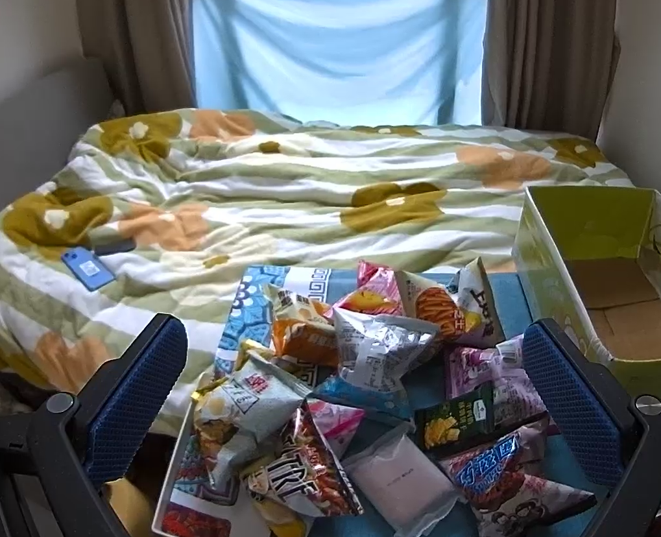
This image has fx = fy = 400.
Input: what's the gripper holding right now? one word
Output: Nothing
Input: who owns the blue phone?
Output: Can't tell from a photo.
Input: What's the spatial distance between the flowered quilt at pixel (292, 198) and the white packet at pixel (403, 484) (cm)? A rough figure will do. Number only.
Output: 83
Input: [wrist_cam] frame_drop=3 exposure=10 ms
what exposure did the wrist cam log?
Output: 10 ms
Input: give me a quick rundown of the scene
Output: A bedroom with a bed under a floral striped cover, in front of a window with a light blue covering and brown curtains. In the foreground, a pile of colourful snack bags sits on a blue surface with an open green box to the right. Two blue-padded gripper fingers come in from the lower left and right.
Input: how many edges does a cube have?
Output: A cube has 12 edges.
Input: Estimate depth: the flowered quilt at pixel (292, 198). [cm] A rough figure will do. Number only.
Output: 104
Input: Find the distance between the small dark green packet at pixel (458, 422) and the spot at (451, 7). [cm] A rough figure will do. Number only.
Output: 150
